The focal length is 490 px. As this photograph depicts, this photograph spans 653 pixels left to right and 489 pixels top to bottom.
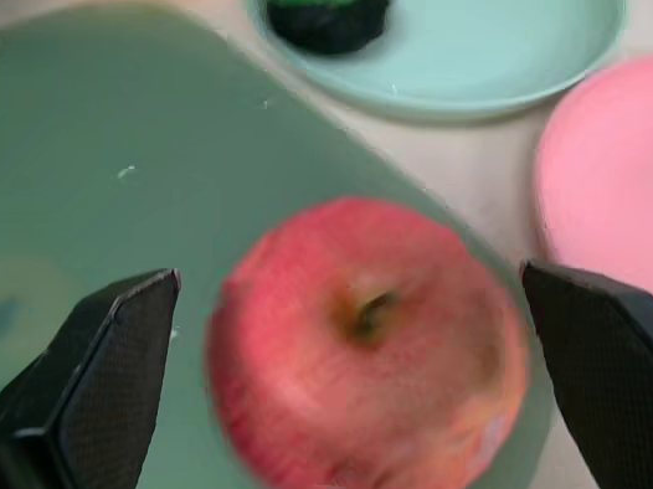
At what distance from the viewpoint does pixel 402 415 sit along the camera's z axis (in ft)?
0.332

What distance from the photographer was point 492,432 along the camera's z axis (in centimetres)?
10.9

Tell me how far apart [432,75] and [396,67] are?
0.060 feet

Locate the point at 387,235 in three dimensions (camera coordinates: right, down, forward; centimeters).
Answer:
(1.5, -0.2, 12.3)

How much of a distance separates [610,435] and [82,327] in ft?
0.257

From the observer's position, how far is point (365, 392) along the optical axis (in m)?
0.101

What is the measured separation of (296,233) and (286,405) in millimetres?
42

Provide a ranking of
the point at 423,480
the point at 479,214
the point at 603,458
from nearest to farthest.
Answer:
the point at 603,458 → the point at 423,480 → the point at 479,214

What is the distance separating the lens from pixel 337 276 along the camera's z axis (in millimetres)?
116

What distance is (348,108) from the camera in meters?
0.236

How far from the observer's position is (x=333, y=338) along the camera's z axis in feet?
0.351

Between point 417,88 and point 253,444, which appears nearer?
point 253,444

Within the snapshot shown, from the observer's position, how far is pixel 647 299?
74 mm

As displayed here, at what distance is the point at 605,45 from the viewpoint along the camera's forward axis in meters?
0.241

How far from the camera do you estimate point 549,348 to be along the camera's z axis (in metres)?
0.092

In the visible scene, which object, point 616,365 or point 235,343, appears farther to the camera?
point 235,343

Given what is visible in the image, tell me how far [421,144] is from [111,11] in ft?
0.615

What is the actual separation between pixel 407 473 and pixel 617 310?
5.3cm

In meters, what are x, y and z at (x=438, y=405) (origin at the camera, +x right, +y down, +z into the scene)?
(0.023, 0.034, 0.103)

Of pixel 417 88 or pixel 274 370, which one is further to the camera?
pixel 417 88

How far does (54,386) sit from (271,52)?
22.9 cm

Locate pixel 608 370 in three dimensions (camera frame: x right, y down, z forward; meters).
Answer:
(0.042, 0.019, 0.074)

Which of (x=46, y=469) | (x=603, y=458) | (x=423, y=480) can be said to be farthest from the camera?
(x=423, y=480)
